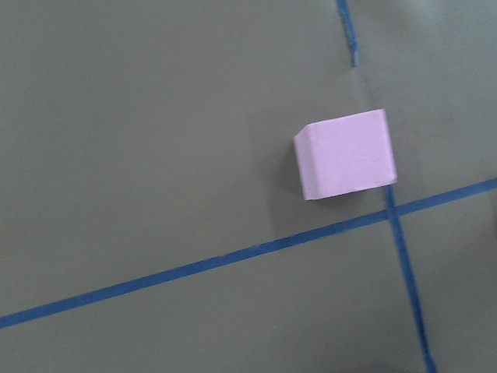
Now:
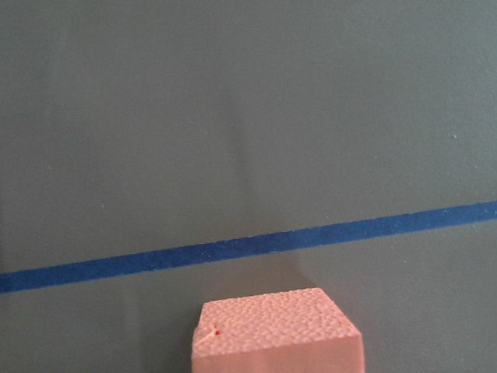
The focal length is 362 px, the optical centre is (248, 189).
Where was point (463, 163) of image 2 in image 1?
out of view
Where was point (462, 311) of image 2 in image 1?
out of view
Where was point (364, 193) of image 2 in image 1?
out of view
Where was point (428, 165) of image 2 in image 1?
out of view
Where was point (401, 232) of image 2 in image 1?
out of view
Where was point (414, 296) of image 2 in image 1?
out of view
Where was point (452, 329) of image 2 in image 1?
out of view
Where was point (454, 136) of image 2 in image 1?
out of view
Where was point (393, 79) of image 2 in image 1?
out of view
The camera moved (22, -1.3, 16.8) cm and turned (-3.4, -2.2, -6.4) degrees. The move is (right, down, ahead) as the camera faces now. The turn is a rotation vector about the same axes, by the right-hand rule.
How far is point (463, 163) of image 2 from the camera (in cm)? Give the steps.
In image 1: out of view, so can't triangulate
Depth by eye ≈ 18.5 cm
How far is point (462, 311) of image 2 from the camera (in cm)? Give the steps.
In image 1: out of view, so can't triangulate
Depth by eye ≈ 18.4 cm
